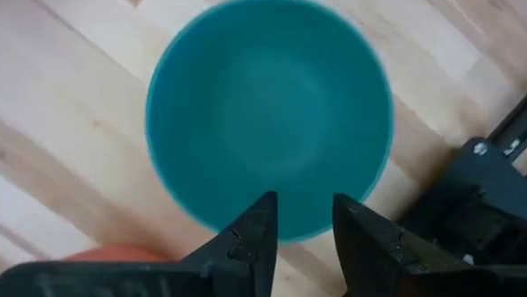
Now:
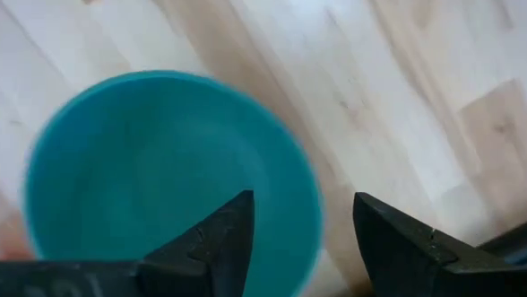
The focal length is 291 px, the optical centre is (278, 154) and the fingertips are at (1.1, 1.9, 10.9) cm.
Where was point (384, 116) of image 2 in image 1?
[396, 22]
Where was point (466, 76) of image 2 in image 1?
out of view
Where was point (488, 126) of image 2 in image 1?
[485, 1]
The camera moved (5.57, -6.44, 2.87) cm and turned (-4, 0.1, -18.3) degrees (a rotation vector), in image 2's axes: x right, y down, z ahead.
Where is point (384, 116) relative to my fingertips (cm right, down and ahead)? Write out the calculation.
Match in image 1: (396, 22)
Lens distortion: small
Corrected for the turn = (396, 22) rotated by (4, -0.1, 18.3) degrees = (439, 43)
Disparity in y = 43 - 116 = -73 px
Pixels from centre = 43 - 154 = -111 px
Depth = (focal length * move down - pixels from centre * move ahead) / disparity = (291 * (-6.44) - (-111) * 2.87) / (-73) = (-1874.04 - (-318.57)) / (-73) = -1555.47 / (-73) = 21.3 cm
Right of the camera = (x - centre x) * depth / focal length = (384 - 278) * 21.3 / 291 = 7.8 cm
Down from the camera = (y - centre y) * depth / focal length = (116 - 154) * 21.3 / 291 = -2.8 cm
From the fingertips = (right, down, depth) - fingertips = (7.8, -2.8, 21.3) - (1.1, 1.9, 10.9) = (6.7, -4.7, 10.4) cm
Would closing now pinch that exact spot? no
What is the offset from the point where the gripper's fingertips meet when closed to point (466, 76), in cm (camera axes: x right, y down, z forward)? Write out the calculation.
Match in image 1: out of view, so can't triangulate
Depth by eye ≈ 20.2 cm
Right of the camera ≈ 13.2 cm
Down from the camera ≈ -5.5 cm
From the fingertips = (right, down, depth) - fingertips = (13.2, -5.5, 20.2) - (1.1, 1.9, 10.9) = (12.1, -7.4, 9.3) cm
Would closing now pinch that exact spot? no
